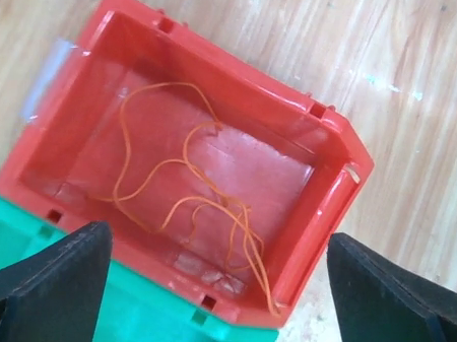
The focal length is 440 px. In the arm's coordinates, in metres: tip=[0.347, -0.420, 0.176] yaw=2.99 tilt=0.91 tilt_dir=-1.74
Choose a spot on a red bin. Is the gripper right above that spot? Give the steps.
Red bin: pixel (334, 131)
Spot straight below the gripper: (214, 218)
Offset right in the image ≈ 0.060 m
Offset up in the image ≈ 0.049 m
Image right, in the arm's axes = (cos(yaw), sin(yaw)) = (cos(2.99), sin(2.99)) = (-0.989, 0.151)
Image up, in the arm's axes = (-sin(yaw), cos(yaw)) = (-0.151, -0.989)
Move = offset right × image right + offset up × image up = 0.060 × (-0.989, 0.151) + 0.049 × (-0.151, -0.989) = (-0.067, -0.039) m
Target = tip + move = (0.347, -0.420) + (-0.067, -0.039) = (0.280, -0.459) m
Distance to move = √((-0.067)² + (-0.039)²) = 0.078 m
Lined up (within 0.02 m)? 0.078 ≥ 0.02, so no
